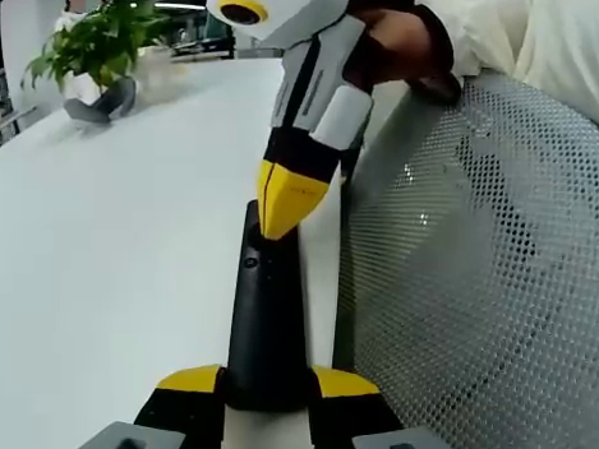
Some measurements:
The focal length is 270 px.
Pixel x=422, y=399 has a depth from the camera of 0.108 meters.
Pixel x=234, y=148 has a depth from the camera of 0.310 meters.
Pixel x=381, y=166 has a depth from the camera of 0.216 meters.
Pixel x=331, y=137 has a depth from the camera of 0.124 meters.
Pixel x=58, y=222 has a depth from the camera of 0.193 meters.
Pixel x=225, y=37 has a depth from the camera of 1.370 meters.
